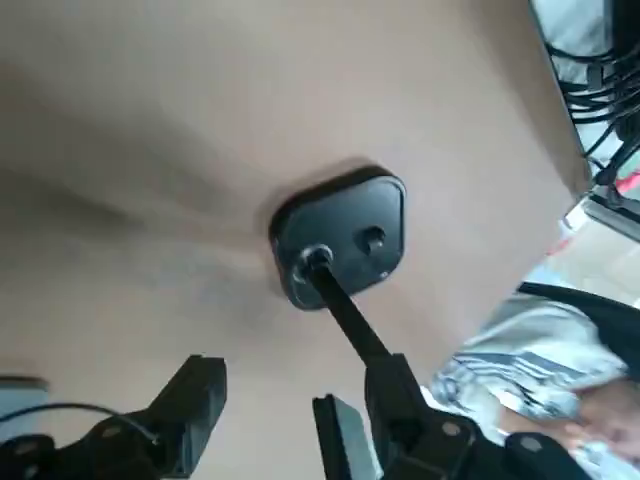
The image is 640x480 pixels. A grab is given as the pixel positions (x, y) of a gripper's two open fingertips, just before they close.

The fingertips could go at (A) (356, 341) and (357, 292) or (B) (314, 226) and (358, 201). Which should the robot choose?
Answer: A

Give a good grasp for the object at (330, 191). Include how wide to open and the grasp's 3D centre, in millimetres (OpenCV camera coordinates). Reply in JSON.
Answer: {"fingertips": [[310, 340], [387, 304]], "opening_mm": 64, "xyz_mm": [19, 55, 273]}

